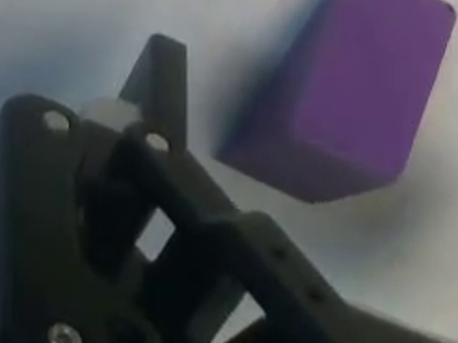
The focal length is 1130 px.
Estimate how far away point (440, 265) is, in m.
0.299
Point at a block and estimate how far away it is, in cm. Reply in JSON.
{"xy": [345, 77], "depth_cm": 23.8}
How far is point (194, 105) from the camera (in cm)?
26.5
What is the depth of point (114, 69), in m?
0.258
